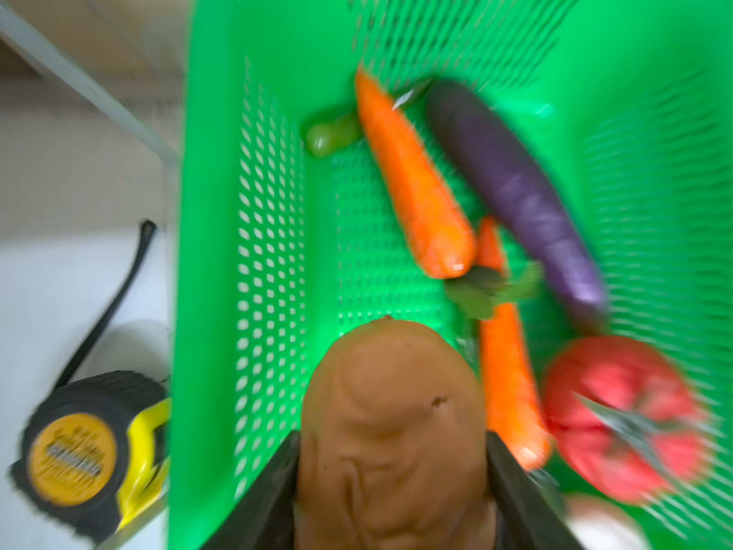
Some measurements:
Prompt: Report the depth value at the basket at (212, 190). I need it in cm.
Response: About 12.9 cm.

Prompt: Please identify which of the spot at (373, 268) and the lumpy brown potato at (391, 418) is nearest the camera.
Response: That's the lumpy brown potato at (391, 418).

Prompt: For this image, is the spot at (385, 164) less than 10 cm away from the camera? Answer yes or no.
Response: No.

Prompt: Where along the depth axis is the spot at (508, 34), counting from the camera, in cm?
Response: Looks like 19.0 cm.

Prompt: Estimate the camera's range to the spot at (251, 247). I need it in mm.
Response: It's roughly 147 mm from the lens.

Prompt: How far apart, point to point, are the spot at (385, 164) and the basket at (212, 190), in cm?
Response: Approximately 10.3 cm.

